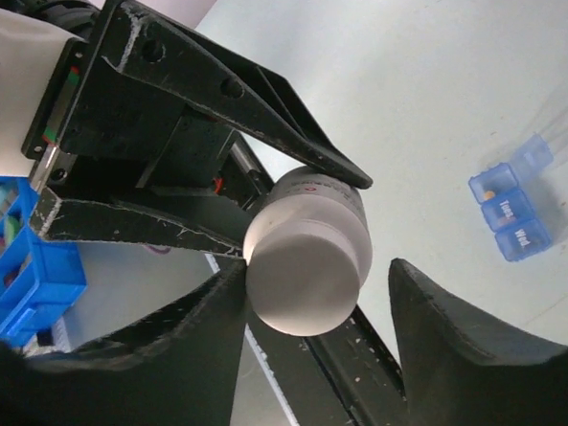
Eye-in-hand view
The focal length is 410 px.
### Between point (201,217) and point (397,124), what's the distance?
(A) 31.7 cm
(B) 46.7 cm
(A)

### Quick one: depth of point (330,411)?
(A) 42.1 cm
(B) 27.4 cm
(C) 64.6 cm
(A)

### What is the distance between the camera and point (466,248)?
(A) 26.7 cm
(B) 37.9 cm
(B)

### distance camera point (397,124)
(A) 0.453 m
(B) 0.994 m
(A)

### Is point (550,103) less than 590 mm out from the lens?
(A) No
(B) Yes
(B)

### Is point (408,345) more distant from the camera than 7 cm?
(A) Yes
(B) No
(A)

